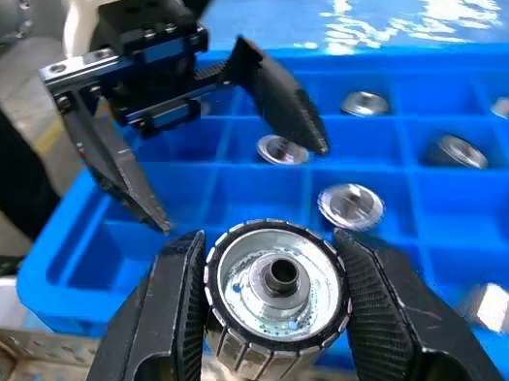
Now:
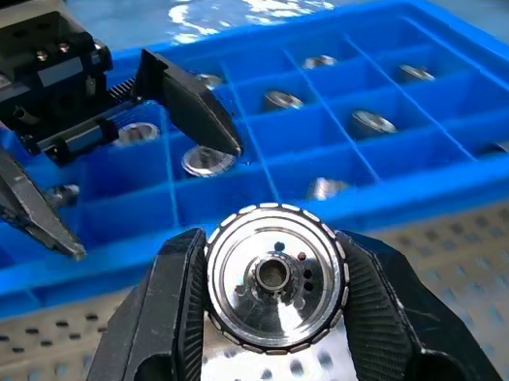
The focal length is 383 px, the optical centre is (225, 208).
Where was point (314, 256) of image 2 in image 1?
moved
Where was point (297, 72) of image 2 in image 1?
[486, 117]
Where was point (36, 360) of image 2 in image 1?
hidden
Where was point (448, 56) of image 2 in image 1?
out of view
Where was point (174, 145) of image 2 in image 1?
[315, 179]
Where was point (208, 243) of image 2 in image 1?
on the gripper
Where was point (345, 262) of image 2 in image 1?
on the gripper
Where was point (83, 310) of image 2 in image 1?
hidden
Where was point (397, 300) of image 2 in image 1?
on the gripper
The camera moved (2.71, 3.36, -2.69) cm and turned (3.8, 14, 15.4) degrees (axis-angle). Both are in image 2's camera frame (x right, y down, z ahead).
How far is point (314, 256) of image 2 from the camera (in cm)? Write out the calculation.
Match in image 1: it moved, so can't triangulate
Depth by eye ≈ 8.8 cm
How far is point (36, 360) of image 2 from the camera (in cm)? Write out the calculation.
Match in image 1: hidden, so can't triangulate
Depth by eye ≈ 19.1 cm
